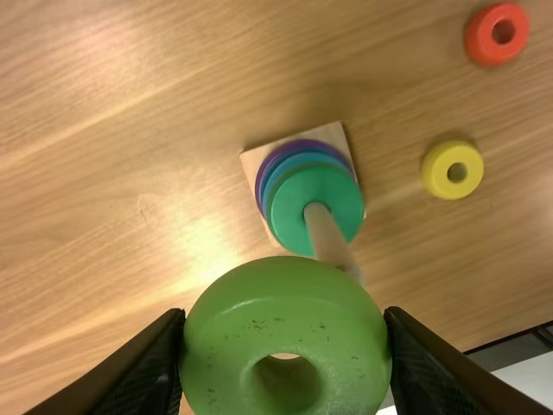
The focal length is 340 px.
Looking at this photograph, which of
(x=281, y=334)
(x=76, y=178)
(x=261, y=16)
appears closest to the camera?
(x=281, y=334)

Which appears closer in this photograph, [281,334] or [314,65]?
[281,334]

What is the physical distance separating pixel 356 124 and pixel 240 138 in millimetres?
97

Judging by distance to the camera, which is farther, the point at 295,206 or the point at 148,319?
the point at 148,319

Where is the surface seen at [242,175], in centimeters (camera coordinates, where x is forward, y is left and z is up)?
(29.0, 3.2, 2.6)

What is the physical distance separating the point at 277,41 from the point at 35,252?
0.283m

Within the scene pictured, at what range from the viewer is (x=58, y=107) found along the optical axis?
0.894 feet

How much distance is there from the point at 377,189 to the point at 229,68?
0.160m

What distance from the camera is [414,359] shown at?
7.2cm

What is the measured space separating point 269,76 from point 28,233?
0.834 ft

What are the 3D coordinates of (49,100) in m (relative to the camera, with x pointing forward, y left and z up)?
(0.271, 0.186, 0.085)

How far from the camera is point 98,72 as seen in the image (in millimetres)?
266

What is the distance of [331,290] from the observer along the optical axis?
73 millimetres

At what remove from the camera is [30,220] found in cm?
29.7

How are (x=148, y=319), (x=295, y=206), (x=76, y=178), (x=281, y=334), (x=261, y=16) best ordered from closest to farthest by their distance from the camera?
(x=281, y=334) → (x=295, y=206) → (x=261, y=16) → (x=76, y=178) → (x=148, y=319)

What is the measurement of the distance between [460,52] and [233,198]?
0.220 meters

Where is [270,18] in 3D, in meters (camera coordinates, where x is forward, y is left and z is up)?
(0.259, 0.007, 0.144)

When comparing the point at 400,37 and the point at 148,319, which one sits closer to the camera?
the point at 400,37

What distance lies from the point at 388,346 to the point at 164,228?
0.258 meters

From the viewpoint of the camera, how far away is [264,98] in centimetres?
27.4

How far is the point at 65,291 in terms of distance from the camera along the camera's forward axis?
316mm

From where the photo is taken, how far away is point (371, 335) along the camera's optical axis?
0.238ft

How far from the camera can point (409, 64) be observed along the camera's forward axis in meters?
0.269
